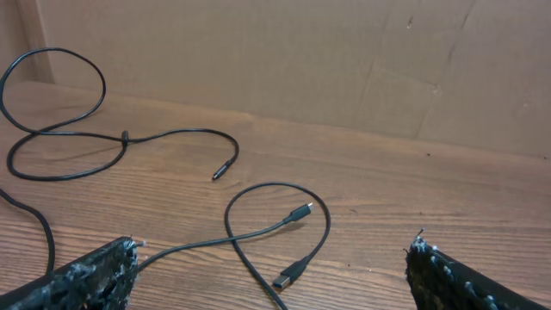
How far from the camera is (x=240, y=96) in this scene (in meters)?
0.61

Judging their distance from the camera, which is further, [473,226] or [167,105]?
[167,105]

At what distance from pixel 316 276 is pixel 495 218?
1.035ft

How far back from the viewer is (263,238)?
32.0 centimetres

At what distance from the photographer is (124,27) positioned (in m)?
0.55

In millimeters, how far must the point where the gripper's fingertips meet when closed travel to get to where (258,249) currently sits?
223

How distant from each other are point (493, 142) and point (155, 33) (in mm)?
774

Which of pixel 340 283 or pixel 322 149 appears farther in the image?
pixel 322 149

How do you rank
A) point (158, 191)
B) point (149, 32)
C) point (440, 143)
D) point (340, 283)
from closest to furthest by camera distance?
1. point (340, 283)
2. point (158, 191)
3. point (149, 32)
4. point (440, 143)

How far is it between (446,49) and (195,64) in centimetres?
50.6

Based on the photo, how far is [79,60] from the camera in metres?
0.59

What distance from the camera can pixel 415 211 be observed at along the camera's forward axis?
401 mm

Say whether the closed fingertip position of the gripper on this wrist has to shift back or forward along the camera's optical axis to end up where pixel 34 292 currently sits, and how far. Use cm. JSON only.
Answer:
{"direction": "back", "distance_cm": 3.7}

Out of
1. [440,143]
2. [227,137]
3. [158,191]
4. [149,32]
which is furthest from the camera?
[440,143]

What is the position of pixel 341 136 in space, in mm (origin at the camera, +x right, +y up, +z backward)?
(137, 40, -587)

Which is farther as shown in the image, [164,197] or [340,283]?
[164,197]

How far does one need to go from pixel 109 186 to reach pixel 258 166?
20.7 cm

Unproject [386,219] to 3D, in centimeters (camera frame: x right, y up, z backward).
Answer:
(15.0, -8.6, -37.9)

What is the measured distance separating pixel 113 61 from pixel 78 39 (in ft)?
0.25

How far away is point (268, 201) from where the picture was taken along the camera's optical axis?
37.7 cm

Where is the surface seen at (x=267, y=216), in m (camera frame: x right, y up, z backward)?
(-0.011, -0.076, -0.351)

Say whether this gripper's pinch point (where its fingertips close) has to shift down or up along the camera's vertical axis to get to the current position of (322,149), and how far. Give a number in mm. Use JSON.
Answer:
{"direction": "up", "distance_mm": 45}

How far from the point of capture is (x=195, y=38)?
0.56 metres

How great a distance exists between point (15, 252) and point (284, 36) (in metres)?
0.51

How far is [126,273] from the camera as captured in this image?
0.291ft

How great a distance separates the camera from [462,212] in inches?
16.34

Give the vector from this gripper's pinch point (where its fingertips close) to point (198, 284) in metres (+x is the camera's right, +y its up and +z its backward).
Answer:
(-0.072, -0.087, -0.166)
